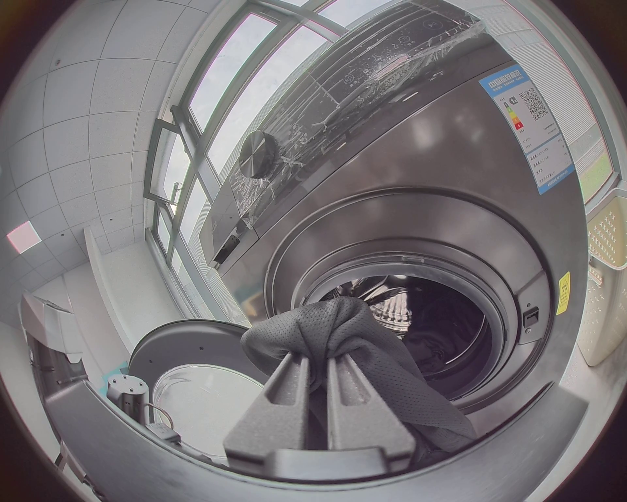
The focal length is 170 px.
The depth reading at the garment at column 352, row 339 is 72 mm.
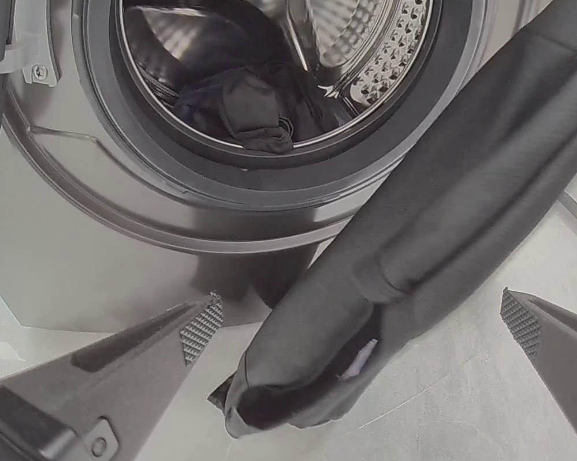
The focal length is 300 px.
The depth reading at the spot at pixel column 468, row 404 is 545 mm.
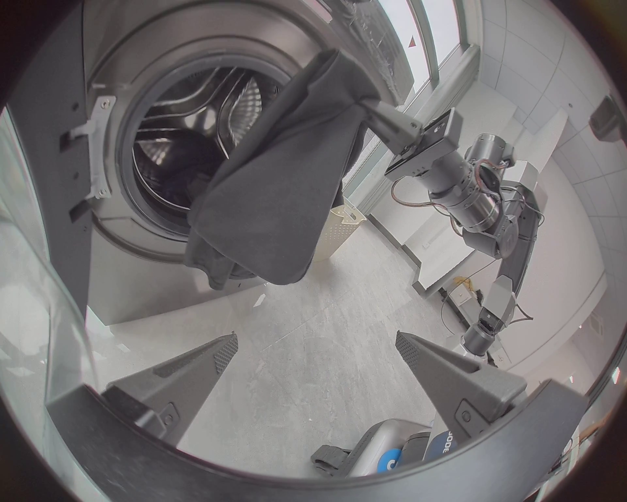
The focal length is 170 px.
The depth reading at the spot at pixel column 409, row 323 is 1131 mm.
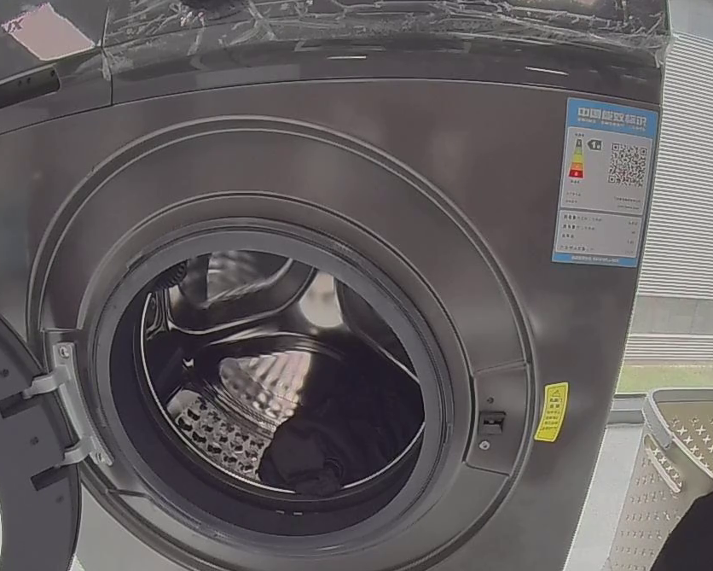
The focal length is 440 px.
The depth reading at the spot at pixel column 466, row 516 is 363 mm.
